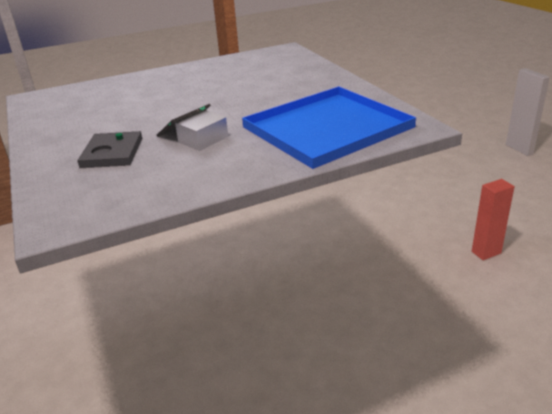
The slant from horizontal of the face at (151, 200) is 0°.
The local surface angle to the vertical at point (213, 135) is 0°.
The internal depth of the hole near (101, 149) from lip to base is 0.8 cm.
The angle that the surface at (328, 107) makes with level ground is 0°.
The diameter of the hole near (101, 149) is 4.2 cm.
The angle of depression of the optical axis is 33°.
